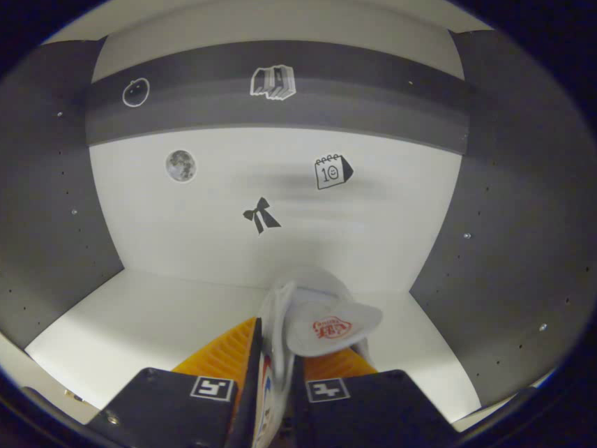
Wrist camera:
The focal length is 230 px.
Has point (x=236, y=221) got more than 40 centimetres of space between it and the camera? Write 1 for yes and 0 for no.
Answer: 0
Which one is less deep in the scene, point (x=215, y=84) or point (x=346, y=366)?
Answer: point (x=346, y=366)
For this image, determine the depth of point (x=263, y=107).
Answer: about 19.7 centimetres
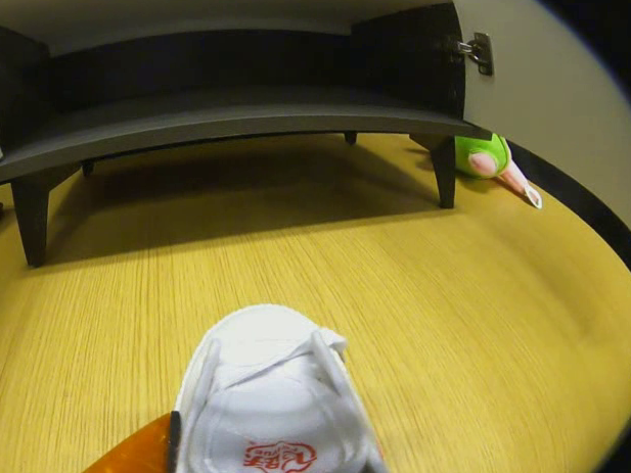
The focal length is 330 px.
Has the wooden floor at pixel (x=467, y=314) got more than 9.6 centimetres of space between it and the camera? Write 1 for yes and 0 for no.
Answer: 1
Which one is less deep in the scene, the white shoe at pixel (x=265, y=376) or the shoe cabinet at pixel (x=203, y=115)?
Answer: the white shoe
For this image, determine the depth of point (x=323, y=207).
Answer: about 35.2 centimetres
